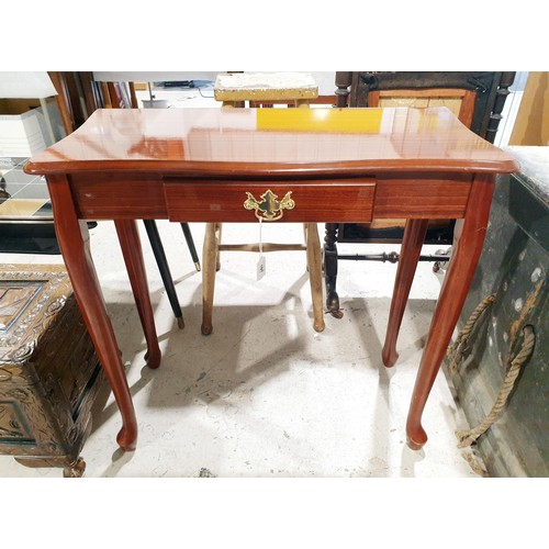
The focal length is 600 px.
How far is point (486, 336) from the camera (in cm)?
126.7
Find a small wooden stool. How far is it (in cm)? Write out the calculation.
Location: (213, 231)
Edges: (211, 332), (266, 75)
Apparent size = √((266 - 211)² + (332 - 75)²) = 263 px
True size ≈ 61.7 cm
Distance = focal length · true size / apparent size = 600 · 61.7 / 263 = 140.8 cm
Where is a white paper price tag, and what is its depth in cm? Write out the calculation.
Location: (261, 257)
Edges: (260, 220), (260, 279)
Apparent size = 279 - 220 = 59 px
True size ≈ 11.9 cm
Distance = focal length · true size / apparent size = 600 · 11.9 / 59 = 121.0 cm
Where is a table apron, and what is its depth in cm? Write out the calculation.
Location: (304, 199)
Edges: (51, 189), (466, 199)
Apparent size = √((466 - 51)² + (199 - 189)²) = 415 px
True size ≈ 67.4 cm
Distance = focal length · true size / apparent size = 600 · 67.4 / 415 = 97.4 cm
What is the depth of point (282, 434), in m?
1.321
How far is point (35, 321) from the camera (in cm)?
115.5
